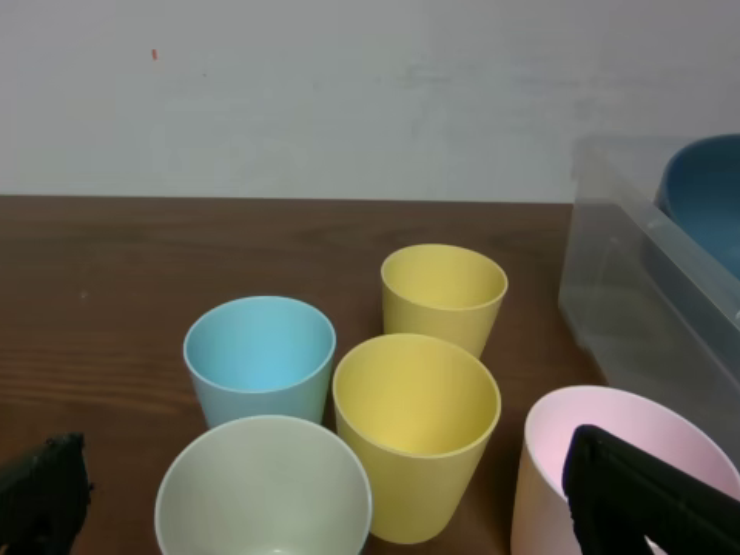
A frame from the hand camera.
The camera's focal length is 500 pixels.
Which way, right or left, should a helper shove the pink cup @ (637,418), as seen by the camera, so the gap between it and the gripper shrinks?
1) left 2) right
1
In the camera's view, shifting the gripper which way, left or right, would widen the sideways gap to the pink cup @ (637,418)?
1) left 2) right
1
